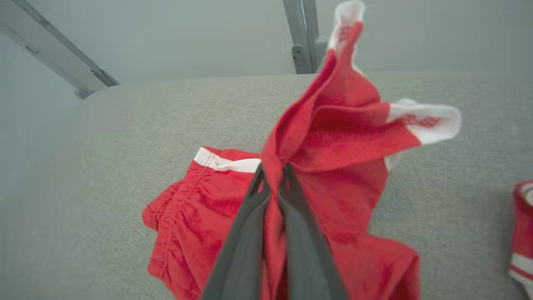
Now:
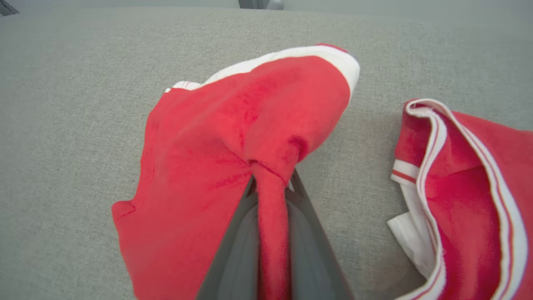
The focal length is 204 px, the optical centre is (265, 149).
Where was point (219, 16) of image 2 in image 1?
[286, 86]
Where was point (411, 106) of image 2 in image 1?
[530, 193]
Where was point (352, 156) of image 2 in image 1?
[454, 242]
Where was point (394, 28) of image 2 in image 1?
[477, 88]
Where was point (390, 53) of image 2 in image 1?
[479, 116]
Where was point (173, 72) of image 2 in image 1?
[248, 142]
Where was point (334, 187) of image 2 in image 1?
[436, 281]
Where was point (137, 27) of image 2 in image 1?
[214, 99]
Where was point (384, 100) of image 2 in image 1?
[484, 172]
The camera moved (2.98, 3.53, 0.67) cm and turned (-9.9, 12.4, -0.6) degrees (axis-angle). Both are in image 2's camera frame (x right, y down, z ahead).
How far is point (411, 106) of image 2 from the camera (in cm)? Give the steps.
In image 1: (530, 193)
Lens distortion: too large to triangulate
Estimated depth: about 14.1 cm
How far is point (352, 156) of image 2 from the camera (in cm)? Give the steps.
In image 1: (454, 242)
Lens distortion: too large to triangulate
Estimated depth: about 17.1 cm
